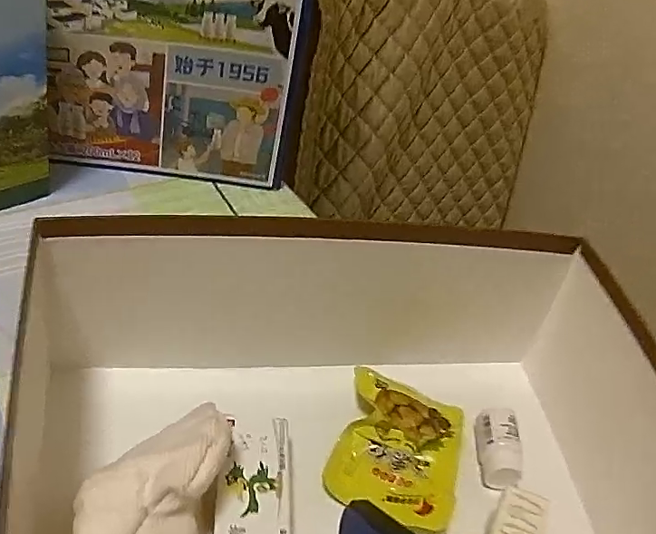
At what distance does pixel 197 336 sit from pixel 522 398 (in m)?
0.239

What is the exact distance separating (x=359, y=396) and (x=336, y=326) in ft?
0.155

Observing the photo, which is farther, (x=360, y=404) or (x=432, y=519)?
(x=360, y=404)

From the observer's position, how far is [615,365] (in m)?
0.397

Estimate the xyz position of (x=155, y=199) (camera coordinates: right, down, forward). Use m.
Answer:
(-0.145, -0.059, 0.561)

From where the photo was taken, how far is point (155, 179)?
58.3 cm

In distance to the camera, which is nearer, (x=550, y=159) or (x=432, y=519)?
(x=432, y=519)

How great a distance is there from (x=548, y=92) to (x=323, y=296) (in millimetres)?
652

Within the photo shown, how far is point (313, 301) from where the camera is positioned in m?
0.409

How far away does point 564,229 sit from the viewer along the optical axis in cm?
94.0

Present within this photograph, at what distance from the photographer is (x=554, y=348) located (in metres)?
0.463

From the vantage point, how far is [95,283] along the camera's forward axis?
0.361m

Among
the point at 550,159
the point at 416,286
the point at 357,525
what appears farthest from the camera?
the point at 550,159

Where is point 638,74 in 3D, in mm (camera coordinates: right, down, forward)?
(409, -249, 784)

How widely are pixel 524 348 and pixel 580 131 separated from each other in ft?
1.658

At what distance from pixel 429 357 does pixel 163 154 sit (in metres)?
0.287

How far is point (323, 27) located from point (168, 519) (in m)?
0.498

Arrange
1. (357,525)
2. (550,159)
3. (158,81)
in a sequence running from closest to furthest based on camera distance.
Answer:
(357,525) < (158,81) < (550,159)

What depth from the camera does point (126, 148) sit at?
568mm

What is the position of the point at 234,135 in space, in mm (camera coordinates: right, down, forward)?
(-77, -112, 568)

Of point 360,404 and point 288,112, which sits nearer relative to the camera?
point 360,404

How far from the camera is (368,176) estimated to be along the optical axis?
2.523 ft

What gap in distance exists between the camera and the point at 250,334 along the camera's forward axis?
0.413 m
